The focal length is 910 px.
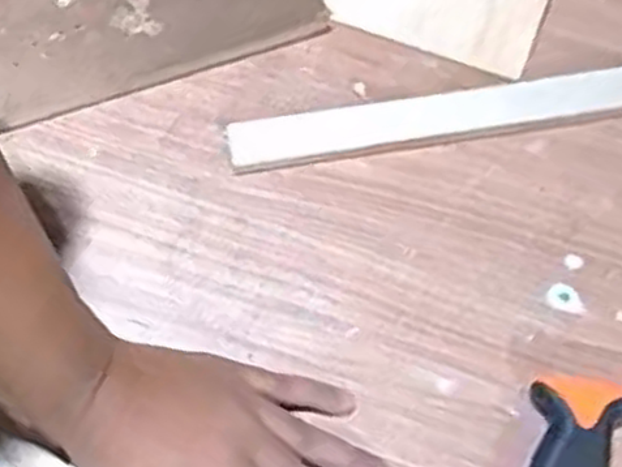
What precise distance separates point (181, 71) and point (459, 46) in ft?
0.59

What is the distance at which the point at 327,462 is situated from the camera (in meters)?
0.48

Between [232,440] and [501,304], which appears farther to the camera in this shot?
[501,304]

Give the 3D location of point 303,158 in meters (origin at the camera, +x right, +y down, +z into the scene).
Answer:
(-0.006, -0.046, 0.560)

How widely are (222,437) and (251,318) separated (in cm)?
9.3

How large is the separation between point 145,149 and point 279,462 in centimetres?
20.6

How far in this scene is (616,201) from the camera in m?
0.58

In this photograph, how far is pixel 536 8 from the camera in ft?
1.98

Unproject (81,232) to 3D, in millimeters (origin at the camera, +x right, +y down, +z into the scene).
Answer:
(-136, 0, 527)

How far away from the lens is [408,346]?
1.731 ft

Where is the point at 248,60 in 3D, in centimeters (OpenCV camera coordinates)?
(-4.1, -11.1, 58.1)

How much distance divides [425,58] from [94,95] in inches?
8.48

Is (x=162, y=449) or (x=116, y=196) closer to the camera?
(x=162, y=449)

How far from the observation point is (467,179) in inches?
22.55

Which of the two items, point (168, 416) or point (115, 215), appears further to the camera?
point (115, 215)

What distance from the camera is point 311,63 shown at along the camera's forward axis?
0.59 m

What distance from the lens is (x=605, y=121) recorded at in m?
0.59

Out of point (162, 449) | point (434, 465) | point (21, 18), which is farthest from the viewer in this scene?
point (21, 18)

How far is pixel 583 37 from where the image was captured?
0.63 metres

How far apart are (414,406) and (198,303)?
0.13 metres

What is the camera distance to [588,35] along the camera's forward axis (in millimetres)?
630

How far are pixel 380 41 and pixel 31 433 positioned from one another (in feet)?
1.07

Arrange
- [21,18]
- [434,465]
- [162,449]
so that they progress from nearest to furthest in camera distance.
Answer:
1. [162,449]
2. [434,465]
3. [21,18]
